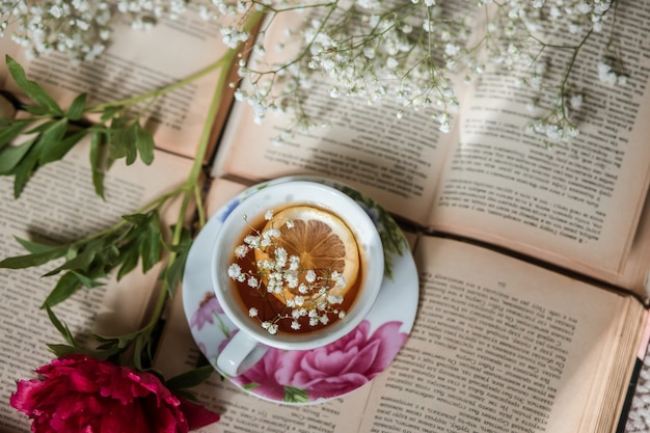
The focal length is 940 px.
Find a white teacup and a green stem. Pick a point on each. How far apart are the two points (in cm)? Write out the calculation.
White teacup: pixel (232, 301), depth ≈ 50.7 cm
Green stem: pixel (196, 165), depth ≈ 56.2 cm
Difference across the image ≈ 8.1 cm
Depth difference = 56.2 − 50.7 = 5.5 cm
Straight-line distance = √(difference across the image² + depth difference²) = √(8.1² + 5.5²) = 9.8 cm
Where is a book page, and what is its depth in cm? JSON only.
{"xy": [340, 144], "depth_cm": 56.7}
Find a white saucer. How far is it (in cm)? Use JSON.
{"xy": [324, 360], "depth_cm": 53.9}
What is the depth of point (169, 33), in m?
0.583
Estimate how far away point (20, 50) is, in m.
0.577
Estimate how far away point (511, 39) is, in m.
0.569
